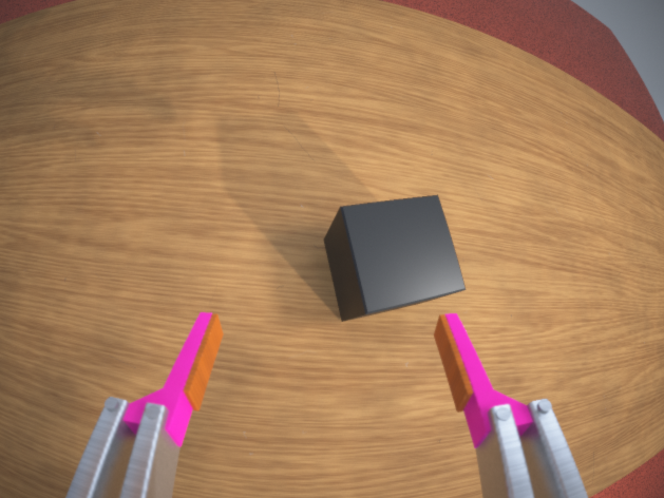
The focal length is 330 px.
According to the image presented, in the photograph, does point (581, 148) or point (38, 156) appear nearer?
point (38, 156)

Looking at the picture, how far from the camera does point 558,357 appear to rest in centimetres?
24.7

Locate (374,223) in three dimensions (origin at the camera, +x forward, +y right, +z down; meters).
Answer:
(0.178, 0.023, -0.014)

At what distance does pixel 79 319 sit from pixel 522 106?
0.497m

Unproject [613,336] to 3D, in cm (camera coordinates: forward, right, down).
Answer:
(26.8, 32.3, 9.6)

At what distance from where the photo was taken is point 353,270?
17.4 cm

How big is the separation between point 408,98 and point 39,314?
377 millimetres

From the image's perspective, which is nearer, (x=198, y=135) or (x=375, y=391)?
(x=375, y=391)

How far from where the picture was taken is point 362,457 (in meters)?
0.198

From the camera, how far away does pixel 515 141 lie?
0.307 meters

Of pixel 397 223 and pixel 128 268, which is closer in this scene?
pixel 397 223

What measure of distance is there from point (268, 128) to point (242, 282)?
12.9 centimetres

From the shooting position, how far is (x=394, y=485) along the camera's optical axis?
0.637 ft

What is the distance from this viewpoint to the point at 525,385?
9.18 inches

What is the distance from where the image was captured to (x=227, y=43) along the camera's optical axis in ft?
0.910

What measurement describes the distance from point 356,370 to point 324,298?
0.055 m

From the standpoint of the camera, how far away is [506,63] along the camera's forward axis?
13.90 inches
